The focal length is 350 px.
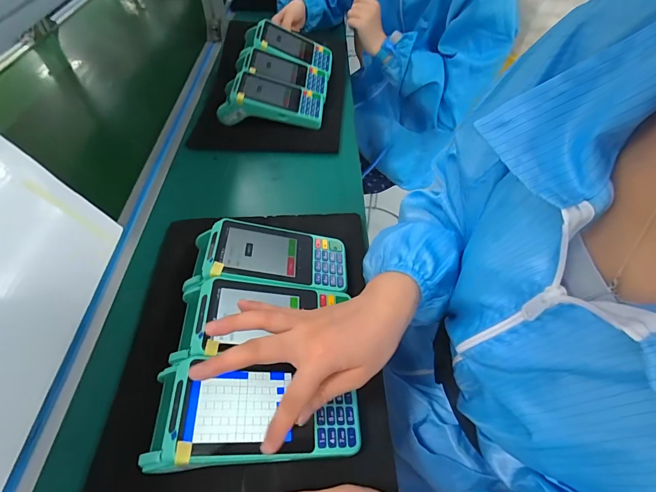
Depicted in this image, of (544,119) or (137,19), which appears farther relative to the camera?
(137,19)

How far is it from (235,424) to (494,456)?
23.8 cm

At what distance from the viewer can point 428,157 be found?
2.866 feet

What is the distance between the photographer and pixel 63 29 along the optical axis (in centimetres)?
91.2

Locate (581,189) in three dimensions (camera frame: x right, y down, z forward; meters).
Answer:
(0.141, -0.031, 0.196)

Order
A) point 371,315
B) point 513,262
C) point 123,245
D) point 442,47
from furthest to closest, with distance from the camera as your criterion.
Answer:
1. point 442,47
2. point 123,245
3. point 371,315
4. point 513,262

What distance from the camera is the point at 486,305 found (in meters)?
0.265

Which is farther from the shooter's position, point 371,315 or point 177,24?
point 177,24

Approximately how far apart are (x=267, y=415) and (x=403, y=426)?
183 mm

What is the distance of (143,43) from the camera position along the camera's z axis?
1.241m

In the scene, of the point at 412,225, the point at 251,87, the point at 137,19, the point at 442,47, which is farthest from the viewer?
the point at 137,19

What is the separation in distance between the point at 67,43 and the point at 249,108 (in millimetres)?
755

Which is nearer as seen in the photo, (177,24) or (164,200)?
(164,200)

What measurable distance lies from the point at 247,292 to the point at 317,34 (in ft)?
2.343

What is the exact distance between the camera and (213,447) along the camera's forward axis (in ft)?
0.839

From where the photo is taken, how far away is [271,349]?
0.882ft

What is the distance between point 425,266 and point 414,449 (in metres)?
0.200

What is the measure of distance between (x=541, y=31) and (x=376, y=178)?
2.779 feet

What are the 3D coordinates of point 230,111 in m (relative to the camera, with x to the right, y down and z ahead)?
(-0.158, -0.218, 0.572)

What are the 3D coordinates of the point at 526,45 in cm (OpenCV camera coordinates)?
(70.1, -70.8, 124.7)

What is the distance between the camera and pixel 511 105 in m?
0.209

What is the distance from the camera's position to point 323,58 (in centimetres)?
67.4

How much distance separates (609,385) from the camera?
0.618ft
